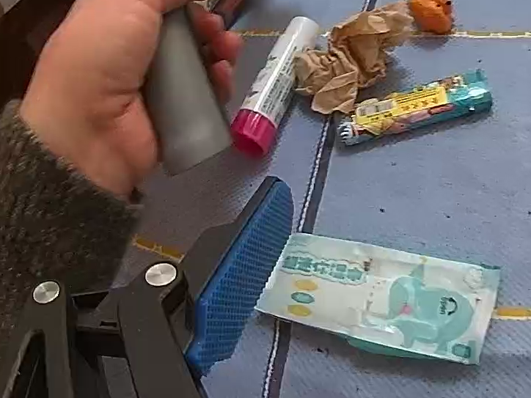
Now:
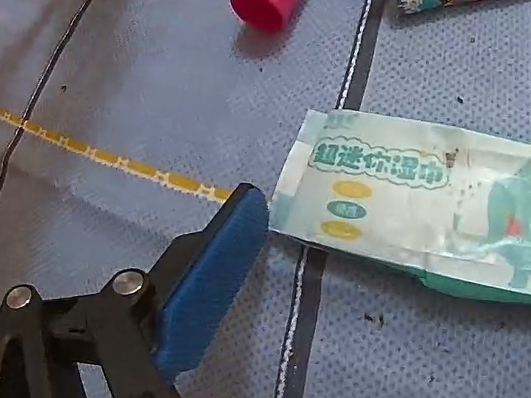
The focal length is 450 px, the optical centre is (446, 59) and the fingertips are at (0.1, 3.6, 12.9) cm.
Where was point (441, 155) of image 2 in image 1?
[361, 263]
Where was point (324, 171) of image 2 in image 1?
[289, 273]
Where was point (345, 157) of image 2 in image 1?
[301, 265]
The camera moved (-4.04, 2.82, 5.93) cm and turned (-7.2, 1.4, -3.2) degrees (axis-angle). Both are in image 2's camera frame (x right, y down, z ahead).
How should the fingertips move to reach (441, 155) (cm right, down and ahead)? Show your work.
Match in image 1: (361, 263)
Lens distortion: too large to triangulate
Depth by eye ≈ 11.2 cm
Right of the camera = (x - centre x) * depth / focal length = (441 - 446) * 11.2 / 450 = -0.1 cm
Down from the camera = (y - centre y) * depth / focal length = (155 - 59) * 11.2 / 450 = 2.4 cm
From the fingertips = (right, down, depth) - fingertips = (-0.1, 2.4, 11.2) - (0.1, 3.6, 12.9) = (-0.2, -1.2, -1.7) cm
Would closing now pinch that exact spot? maybe
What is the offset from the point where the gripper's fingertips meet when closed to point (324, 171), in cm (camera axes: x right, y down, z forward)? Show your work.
Match in image 1: (289, 273)
Lens distortion: too large to triangulate
Depth by eye ≈ 11.2 cm
Right of the camera ≈ -3.2 cm
Down from the camera ≈ 2.9 cm
From the fingertips = (right, down, depth) - fingertips = (-3.2, 2.9, 11.2) - (0.1, 3.6, 12.9) = (-3.3, -0.7, -1.7) cm
Would closing now pinch that exact spot? maybe
